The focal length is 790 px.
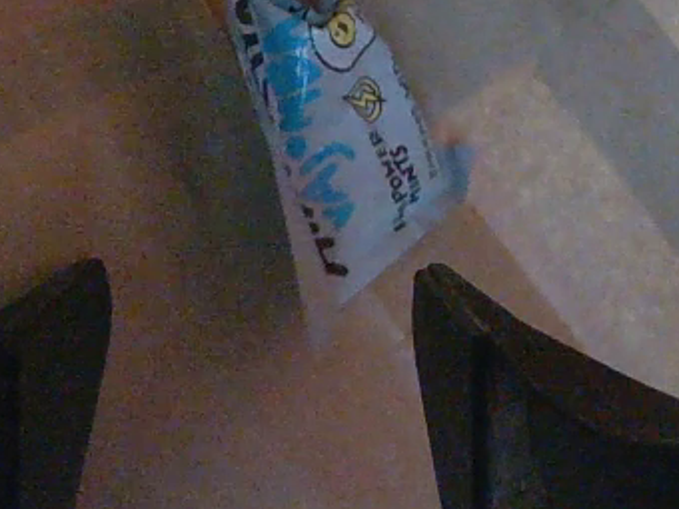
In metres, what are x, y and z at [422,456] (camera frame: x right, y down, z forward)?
(0.019, 0.048, 0.194)

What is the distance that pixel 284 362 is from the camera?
176 millimetres

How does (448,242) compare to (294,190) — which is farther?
(448,242)

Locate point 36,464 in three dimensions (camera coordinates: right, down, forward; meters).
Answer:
(-0.042, 0.029, 0.109)

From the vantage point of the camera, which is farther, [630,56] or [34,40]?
[630,56]

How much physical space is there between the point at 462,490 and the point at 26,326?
0.213 feet

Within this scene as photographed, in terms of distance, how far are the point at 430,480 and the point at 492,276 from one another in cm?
6.9

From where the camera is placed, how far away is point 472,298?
122 millimetres

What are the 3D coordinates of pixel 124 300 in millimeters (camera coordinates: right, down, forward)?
(-42, 9, 154)

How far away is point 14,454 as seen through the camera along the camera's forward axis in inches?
3.95

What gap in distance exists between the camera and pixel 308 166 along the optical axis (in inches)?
7.41

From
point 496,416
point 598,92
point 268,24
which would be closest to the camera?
point 496,416

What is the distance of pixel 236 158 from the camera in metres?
0.188

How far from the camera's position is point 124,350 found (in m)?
0.151

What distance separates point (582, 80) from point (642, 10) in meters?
0.024

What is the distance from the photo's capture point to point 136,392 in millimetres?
149

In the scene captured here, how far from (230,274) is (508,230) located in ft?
0.341

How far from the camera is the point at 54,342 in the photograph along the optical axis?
0.116m

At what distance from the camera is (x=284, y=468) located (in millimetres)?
166

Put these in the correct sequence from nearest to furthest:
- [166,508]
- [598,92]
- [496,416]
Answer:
1. [496,416]
2. [166,508]
3. [598,92]

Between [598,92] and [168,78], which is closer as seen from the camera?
[168,78]

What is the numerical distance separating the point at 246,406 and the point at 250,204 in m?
0.048

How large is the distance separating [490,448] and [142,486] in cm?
7.2
